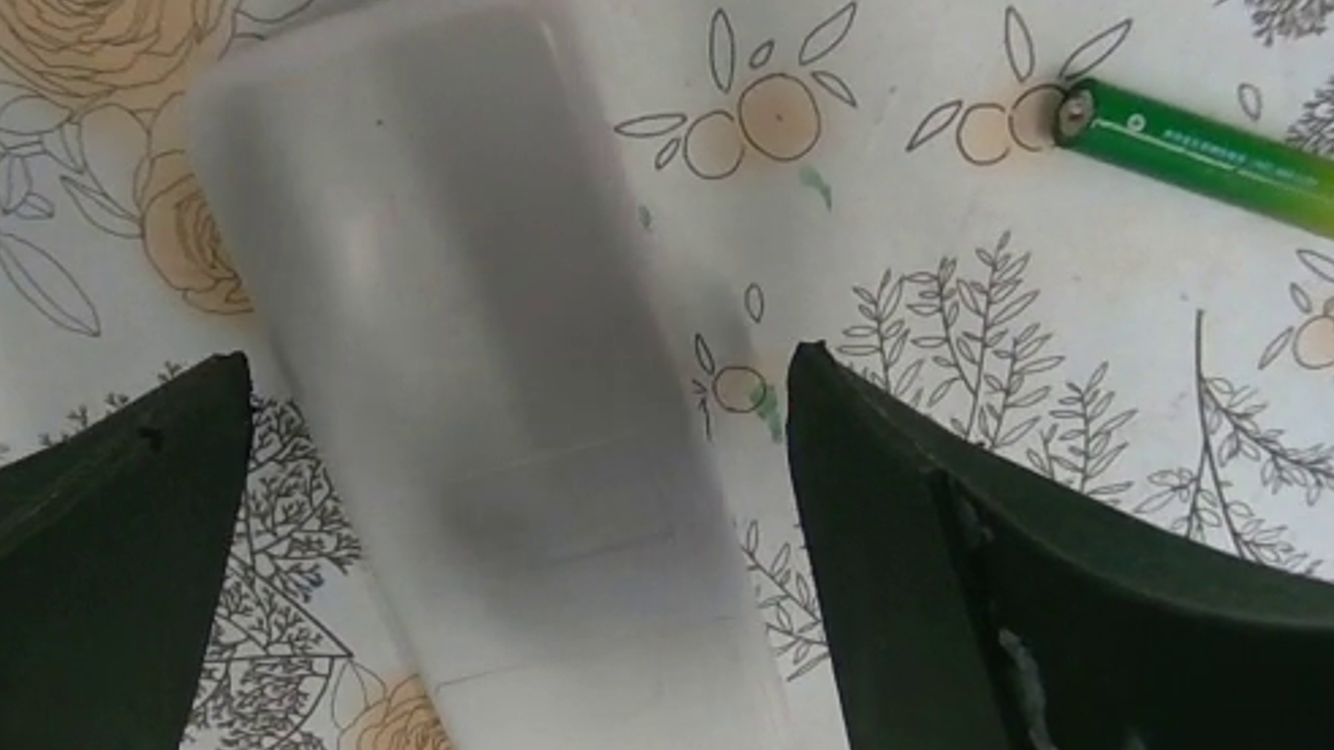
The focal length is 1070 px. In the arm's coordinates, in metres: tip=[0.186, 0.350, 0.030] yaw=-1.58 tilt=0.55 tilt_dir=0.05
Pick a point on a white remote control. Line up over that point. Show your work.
White remote control: pixel (490, 447)
Going straight down, the gripper lands at: (518, 377)
Gap right in the image ≈ -0.004 m
Gap up in the image ≈ -0.009 m
Image right, in the arm's axes = (cos(yaw), sin(yaw)) = (cos(-1.58), sin(-1.58)) = (-0.009, -1.000)
Image up, in the arm's axes = (-sin(yaw), cos(yaw)) = (1.000, -0.009)
Move = gap right × image right + gap up × image up = -0.004 × (-0.009, -1.000) + (-0.009) × (1.000, -0.009) = (-0.009, 0.004) m
New position = tip + move = (0.186, 0.350) + (-0.009, 0.004) = (0.177, 0.354) m
Length of the move = √((-0.009)² + 0.004²) = 0.010 m
Lined up already (within 0.02 m)? 0.010 < 0.02, so yes
